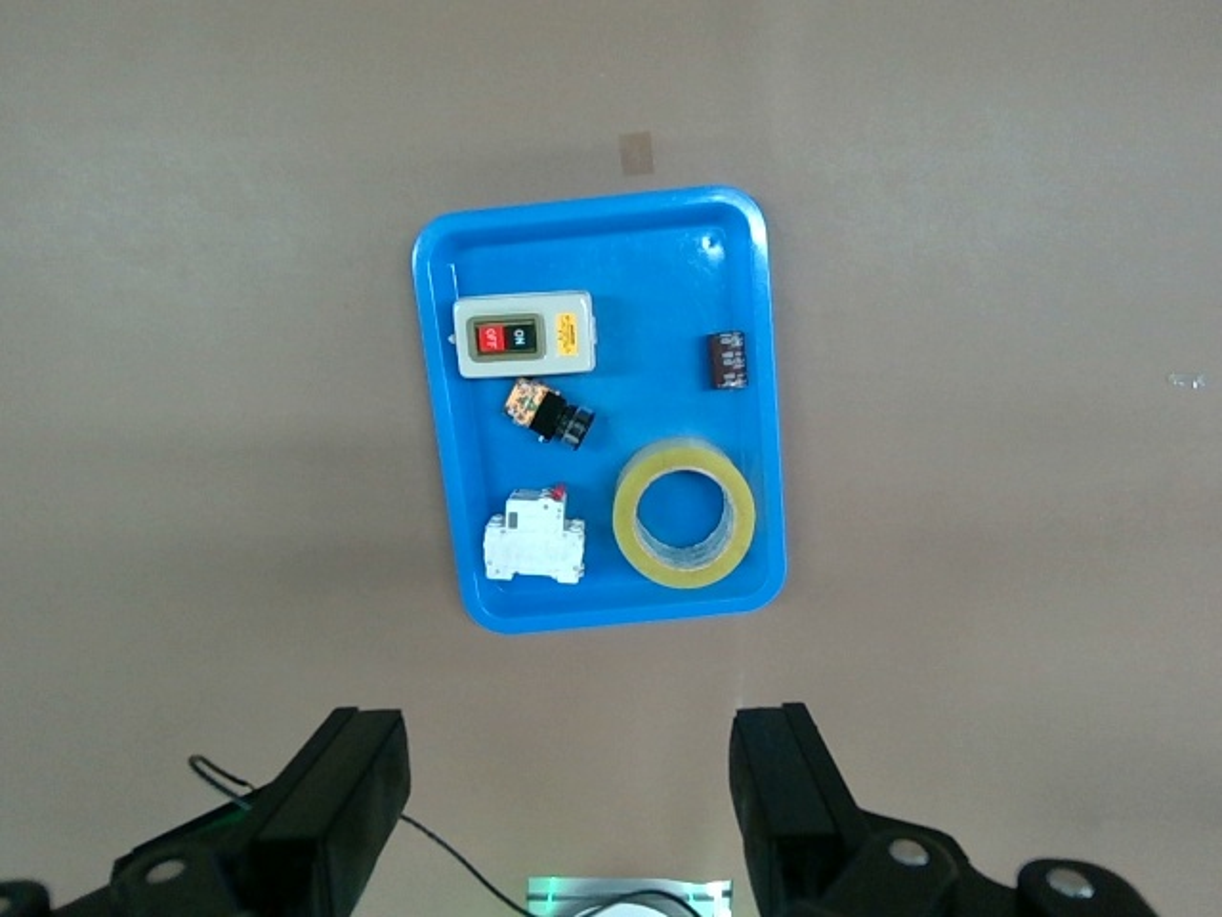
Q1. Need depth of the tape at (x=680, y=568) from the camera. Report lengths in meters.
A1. I'd say 0.581 meters.

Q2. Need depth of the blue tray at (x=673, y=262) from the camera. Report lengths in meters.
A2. I'd say 0.573 meters.

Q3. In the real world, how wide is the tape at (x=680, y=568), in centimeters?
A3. Somewhere near 10.8 centimeters.

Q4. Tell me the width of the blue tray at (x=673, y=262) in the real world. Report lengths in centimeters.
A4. Something like 26.2 centimeters.

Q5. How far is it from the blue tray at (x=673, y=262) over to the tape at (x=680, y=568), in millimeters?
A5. It comes to 238 millimeters.

